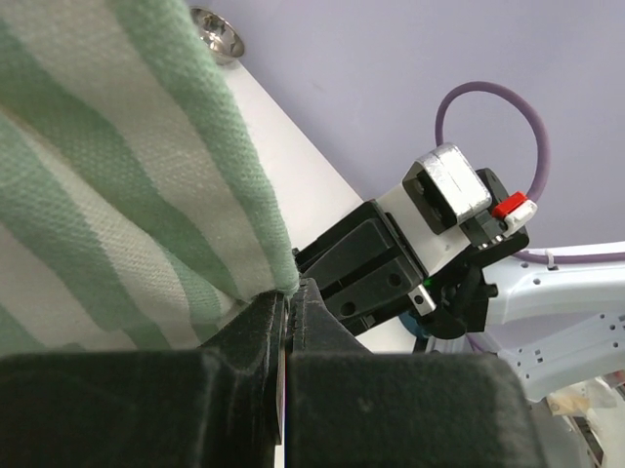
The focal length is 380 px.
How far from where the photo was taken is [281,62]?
2.438ft

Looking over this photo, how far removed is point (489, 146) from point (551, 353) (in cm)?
36.4

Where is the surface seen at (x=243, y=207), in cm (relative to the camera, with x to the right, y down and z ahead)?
(-1.8, -0.8, 9.5)

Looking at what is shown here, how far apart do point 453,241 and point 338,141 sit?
581 mm

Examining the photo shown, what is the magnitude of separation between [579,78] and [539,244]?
0.955 feet

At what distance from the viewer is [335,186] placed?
2.445 feet

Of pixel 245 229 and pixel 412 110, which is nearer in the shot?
pixel 245 229

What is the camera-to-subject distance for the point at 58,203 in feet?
0.256

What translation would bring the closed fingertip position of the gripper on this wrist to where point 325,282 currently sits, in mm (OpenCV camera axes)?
(13, 8, 87)

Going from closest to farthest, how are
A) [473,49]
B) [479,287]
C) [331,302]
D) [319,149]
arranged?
1. [331,302]
2. [479,287]
3. [473,49]
4. [319,149]

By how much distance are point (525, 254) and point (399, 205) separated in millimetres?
165

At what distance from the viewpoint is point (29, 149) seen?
0.074 m

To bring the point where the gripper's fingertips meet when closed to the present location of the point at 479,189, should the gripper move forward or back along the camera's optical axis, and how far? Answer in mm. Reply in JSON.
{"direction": "forward", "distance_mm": 50}

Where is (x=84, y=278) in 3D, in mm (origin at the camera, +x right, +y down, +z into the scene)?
(-57, 10, 94)

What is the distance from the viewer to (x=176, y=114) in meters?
0.076

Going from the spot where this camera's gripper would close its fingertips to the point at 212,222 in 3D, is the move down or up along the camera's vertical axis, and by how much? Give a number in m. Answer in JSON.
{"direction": "up", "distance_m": 0.023}

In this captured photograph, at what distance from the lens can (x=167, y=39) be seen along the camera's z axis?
0.066 metres

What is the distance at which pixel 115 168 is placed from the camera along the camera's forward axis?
0.272 feet

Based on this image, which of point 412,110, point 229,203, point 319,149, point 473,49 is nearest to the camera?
point 229,203

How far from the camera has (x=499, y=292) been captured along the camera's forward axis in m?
0.326

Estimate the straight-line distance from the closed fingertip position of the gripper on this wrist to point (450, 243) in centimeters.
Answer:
12.3

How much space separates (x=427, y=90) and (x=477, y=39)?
10.5cm

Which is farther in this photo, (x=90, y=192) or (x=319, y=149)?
(x=319, y=149)

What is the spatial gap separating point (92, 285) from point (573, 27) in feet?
2.255

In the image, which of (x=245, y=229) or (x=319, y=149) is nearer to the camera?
(x=245, y=229)

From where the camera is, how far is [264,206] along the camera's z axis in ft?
0.317

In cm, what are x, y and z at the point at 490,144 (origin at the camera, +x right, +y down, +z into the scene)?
(30.7, -16.5, 66.5)
